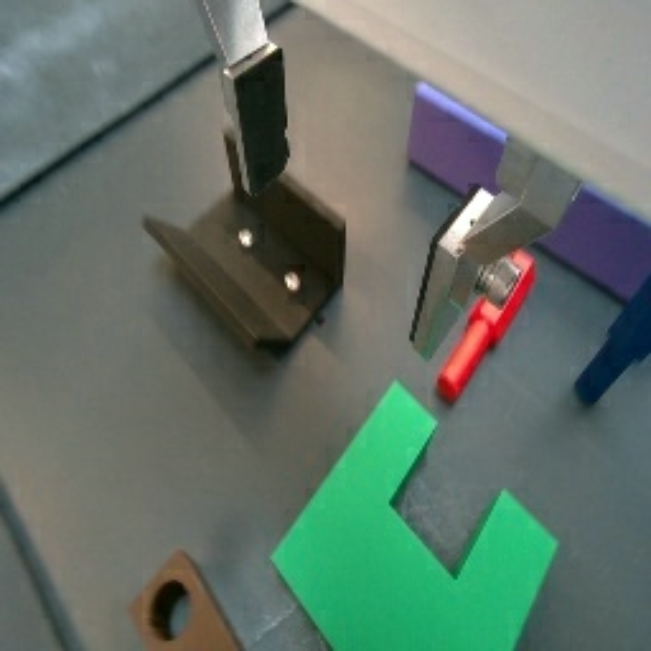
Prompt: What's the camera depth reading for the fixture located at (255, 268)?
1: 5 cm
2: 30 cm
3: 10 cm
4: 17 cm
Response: 2

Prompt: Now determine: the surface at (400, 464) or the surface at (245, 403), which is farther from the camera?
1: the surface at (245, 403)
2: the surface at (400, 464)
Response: 1

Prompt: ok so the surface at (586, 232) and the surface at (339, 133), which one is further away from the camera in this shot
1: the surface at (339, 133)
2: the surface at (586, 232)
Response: 1

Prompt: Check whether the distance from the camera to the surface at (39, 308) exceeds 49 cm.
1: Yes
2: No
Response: 2

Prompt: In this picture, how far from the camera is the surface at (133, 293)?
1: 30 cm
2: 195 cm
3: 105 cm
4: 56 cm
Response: 1

